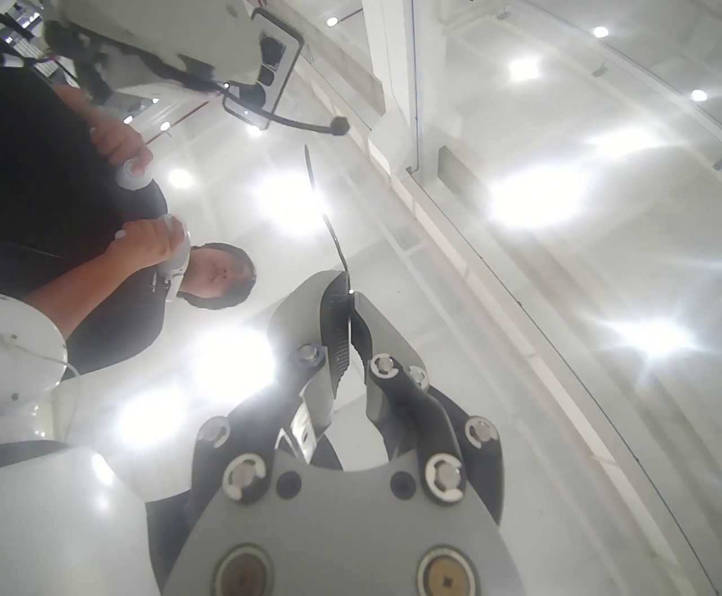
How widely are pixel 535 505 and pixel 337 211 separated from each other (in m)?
5.823

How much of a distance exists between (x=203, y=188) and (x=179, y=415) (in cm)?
472.3

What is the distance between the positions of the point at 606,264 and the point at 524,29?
11.002 ft

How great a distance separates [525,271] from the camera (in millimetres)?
4290

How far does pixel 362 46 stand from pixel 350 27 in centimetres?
55.8

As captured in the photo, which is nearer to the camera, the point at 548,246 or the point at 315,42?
the point at 548,246

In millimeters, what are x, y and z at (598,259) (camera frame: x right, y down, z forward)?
(3172, -492, 3309)

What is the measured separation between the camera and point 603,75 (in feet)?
9.406

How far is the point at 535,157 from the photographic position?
377.4 cm

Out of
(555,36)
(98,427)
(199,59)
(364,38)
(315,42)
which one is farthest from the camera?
(315,42)

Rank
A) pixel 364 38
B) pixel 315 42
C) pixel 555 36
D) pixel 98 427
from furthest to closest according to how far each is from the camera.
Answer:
pixel 315 42
pixel 364 38
pixel 98 427
pixel 555 36

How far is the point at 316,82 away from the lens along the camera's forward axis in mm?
5997

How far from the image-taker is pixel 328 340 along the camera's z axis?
0.099m

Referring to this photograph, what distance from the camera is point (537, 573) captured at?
115.93 inches

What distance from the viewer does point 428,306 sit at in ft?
15.625

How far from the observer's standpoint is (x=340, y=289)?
0.118 metres

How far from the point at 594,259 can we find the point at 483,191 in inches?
78.71

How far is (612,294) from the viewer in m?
3.273

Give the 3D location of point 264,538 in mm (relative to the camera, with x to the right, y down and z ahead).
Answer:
(-17, 47, 50)

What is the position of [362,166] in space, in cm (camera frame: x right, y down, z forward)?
(27.5, -299.7, 611.9)

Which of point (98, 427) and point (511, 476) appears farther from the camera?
point (98, 427)

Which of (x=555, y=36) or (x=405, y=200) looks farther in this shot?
(x=405, y=200)

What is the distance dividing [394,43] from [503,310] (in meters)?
4.325
